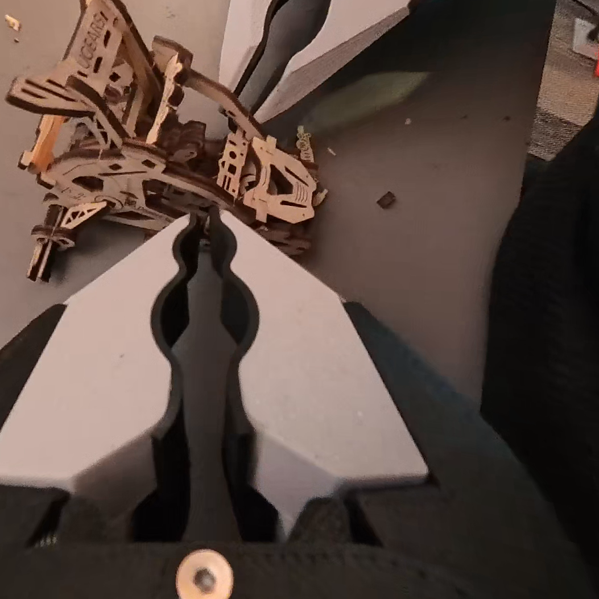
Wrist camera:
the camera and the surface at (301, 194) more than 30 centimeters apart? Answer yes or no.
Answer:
No.
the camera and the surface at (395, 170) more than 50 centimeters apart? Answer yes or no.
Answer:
No.
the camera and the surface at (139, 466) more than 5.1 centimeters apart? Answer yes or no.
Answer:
Yes.
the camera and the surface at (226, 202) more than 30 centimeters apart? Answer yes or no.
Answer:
No.
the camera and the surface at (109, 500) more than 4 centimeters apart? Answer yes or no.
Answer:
Yes.
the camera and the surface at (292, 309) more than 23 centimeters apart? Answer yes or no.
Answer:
No.
